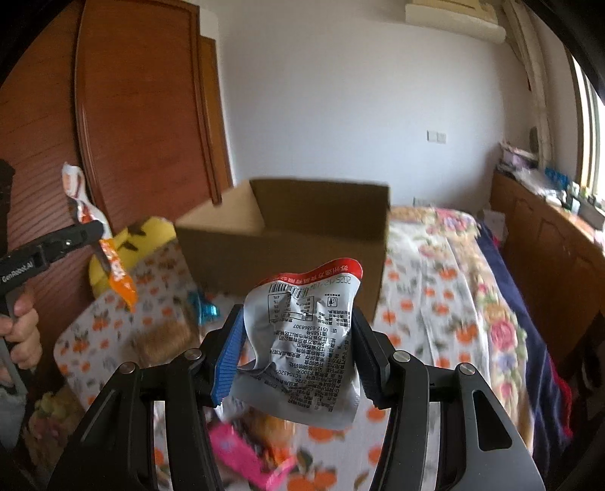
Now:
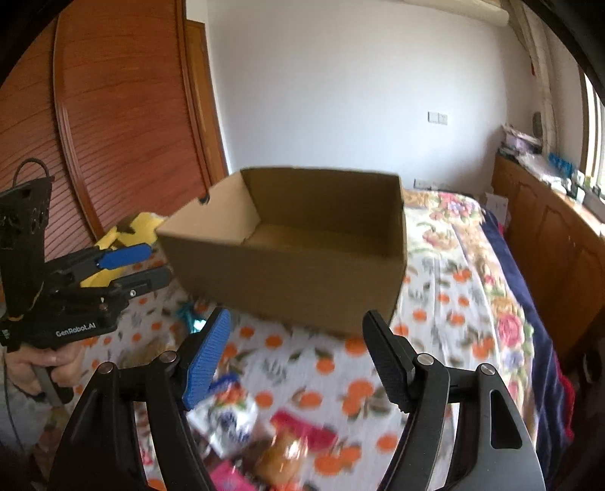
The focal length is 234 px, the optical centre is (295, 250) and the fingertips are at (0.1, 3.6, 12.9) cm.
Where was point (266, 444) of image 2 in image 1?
[263, 411]
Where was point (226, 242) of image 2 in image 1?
[238, 234]
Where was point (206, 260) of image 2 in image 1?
[218, 247]
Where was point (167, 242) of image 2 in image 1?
[184, 236]
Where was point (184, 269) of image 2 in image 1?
[196, 262]
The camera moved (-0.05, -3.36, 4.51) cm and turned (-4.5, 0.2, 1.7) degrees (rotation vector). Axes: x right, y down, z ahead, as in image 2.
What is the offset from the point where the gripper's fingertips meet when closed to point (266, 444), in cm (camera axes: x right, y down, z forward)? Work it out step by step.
Match in image 1: (263, 411)
Lens distortion: too large to triangulate
Estimated depth ~ 14.9 cm
Right of the camera ~ -2.6 cm
Down from the camera ~ 16.9 cm
From the fingertips = (right, down, depth) - fingertips = (-2.6, 16.9, 14.9) - (0.1, 3.6, 12.9) = (-2.7, 13.3, 2.0) cm
Is that point where the fingertips would close? no
